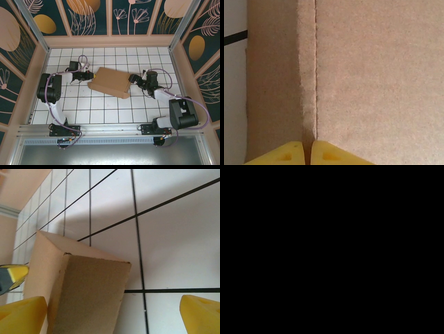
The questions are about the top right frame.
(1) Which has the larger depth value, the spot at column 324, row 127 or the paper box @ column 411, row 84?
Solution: The paper box @ column 411, row 84
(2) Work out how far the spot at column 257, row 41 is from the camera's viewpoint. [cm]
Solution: 12.3 cm
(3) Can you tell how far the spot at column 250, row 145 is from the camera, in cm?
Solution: 12.7 cm
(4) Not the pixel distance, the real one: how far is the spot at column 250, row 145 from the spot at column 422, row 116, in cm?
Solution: 8.2 cm
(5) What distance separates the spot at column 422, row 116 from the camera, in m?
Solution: 0.138 m
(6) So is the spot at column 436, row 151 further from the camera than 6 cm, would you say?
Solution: Yes
